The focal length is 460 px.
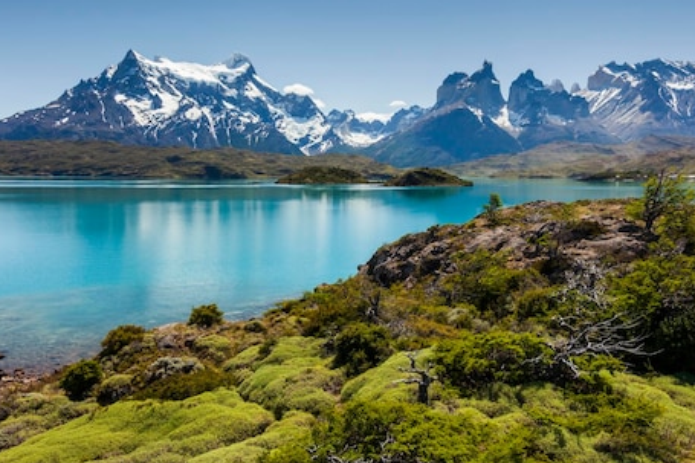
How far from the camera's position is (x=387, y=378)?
64.8 ft

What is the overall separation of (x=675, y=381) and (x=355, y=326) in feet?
51.8

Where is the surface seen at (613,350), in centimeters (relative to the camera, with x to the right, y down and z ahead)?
(1210, 545, 1969)

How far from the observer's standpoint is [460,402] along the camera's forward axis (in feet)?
54.7

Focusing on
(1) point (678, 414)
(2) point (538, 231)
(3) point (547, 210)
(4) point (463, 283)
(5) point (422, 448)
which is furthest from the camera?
(3) point (547, 210)

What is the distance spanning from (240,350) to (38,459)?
52.9ft

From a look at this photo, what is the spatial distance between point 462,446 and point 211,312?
3462cm

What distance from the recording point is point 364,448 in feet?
42.1

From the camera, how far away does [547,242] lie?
42.1 meters

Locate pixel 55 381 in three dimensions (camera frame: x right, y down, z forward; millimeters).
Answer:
(-19575, 10208, 33003)

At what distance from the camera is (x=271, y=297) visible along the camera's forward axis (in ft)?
193

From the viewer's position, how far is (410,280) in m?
48.8

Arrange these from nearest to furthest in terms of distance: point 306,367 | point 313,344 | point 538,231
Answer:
point 306,367 → point 313,344 → point 538,231

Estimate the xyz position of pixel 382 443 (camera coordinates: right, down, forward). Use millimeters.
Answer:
(992, 5813, 12395)

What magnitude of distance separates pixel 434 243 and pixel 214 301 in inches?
1070

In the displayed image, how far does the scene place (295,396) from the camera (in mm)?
20165

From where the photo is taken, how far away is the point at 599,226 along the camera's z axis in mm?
43799

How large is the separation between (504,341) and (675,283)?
8.83 metres

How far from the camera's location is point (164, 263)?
77.3m

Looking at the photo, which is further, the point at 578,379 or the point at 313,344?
the point at 313,344

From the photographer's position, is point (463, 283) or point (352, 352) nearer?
point (352, 352)

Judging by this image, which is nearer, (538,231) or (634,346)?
(634,346)

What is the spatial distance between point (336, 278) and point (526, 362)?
2023 inches
